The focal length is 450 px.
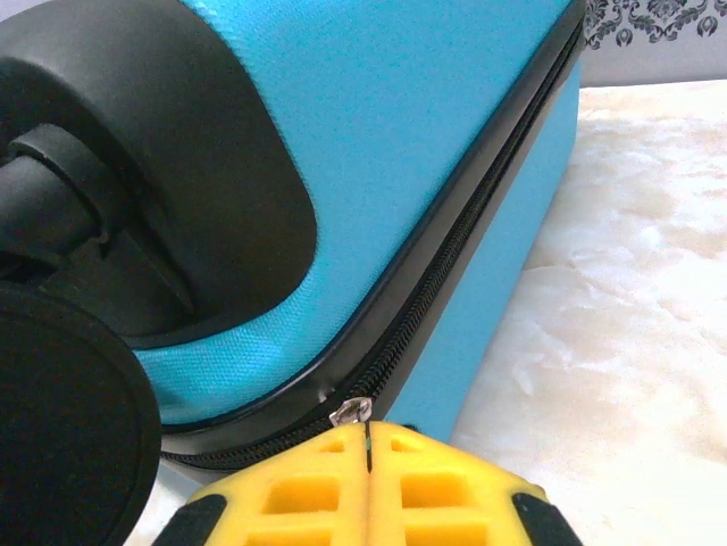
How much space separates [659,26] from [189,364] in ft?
1.521

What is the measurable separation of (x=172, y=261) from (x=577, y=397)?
19.6 cm

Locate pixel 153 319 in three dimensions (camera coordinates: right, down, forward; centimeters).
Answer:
(-4.7, 0.9, 10.1)

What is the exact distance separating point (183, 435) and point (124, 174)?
0.213ft

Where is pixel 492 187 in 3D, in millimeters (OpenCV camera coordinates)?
(49, -35, 171)

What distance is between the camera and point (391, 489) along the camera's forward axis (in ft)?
0.215

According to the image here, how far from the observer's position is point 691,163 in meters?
0.308

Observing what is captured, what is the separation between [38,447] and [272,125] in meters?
0.071

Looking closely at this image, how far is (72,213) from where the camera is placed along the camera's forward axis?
8.0 cm

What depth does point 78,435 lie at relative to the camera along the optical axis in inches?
3.01

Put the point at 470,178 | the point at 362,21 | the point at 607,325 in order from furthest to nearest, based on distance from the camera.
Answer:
the point at 607,325, the point at 470,178, the point at 362,21

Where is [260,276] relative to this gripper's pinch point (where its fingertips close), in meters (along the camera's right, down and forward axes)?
(-0.023, -0.036, 0.006)

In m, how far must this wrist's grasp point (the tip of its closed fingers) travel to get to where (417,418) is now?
0.076

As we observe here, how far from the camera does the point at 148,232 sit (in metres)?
0.088

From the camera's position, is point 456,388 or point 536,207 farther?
point 536,207

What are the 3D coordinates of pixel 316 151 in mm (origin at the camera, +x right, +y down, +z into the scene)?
(-10, -28, 99)

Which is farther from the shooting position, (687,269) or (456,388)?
(687,269)

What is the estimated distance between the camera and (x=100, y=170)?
0.080 metres

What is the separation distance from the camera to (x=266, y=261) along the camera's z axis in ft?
0.320

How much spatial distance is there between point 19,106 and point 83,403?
0.177 feet

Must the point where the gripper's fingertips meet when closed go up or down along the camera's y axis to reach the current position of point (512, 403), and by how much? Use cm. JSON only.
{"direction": "down", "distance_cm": 2.7}

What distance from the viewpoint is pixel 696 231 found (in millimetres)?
262

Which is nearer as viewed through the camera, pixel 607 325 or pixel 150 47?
pixel 150 47

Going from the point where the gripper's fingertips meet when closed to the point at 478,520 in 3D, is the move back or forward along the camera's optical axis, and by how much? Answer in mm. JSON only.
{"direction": "back", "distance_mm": 35}

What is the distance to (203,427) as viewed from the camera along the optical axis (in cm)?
10.8

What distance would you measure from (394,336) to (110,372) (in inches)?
2.89

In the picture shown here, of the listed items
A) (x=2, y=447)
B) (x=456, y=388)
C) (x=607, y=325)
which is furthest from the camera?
(x=607, y=325)
